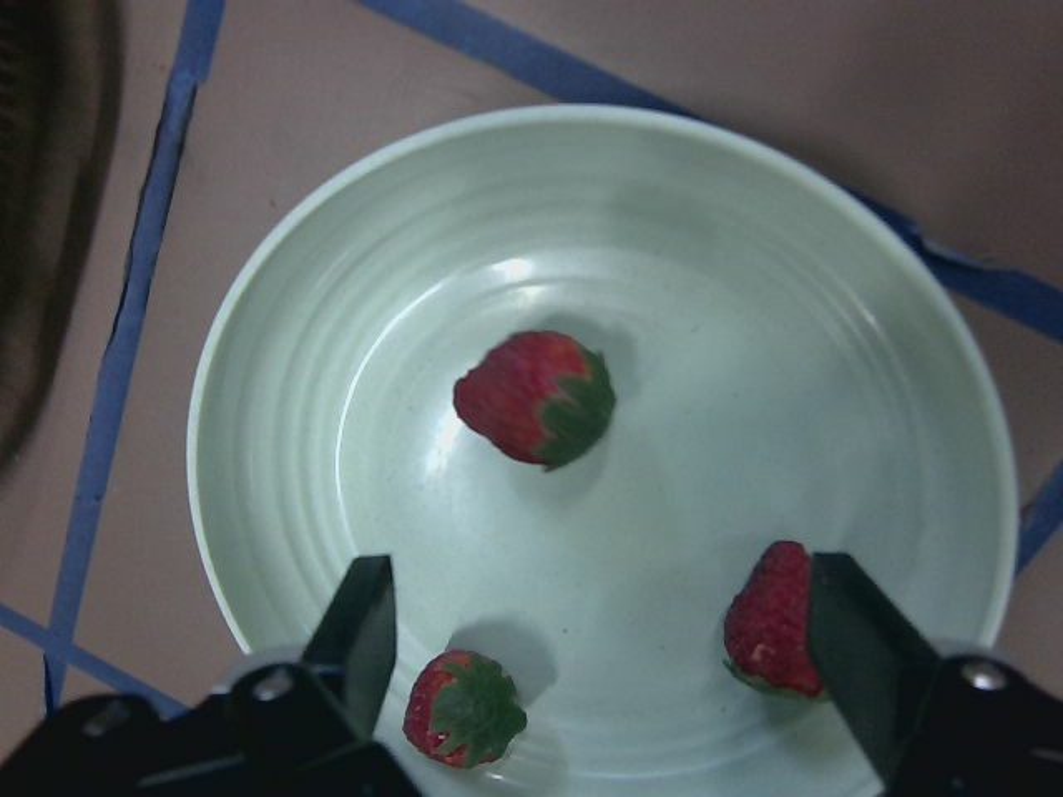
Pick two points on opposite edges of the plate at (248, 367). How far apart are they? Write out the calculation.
Real span ≈ 19.0 cm
Opposite edges: (188, 451), (1012, 451)
Span in the image = 1012 - 188 = 824 px
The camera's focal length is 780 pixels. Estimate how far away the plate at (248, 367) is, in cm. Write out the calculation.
Distance from the camera = focal length · real span / span in the image = 780 · 19.0 / 824 = 18.0 cm
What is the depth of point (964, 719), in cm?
9.3
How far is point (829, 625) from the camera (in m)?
0.137
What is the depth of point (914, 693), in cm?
10.8
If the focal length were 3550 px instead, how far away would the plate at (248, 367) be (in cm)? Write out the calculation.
Distance from the camera = focal length · real span / span in the image = 3550 · 19.0 / 824 = 81.9 cm
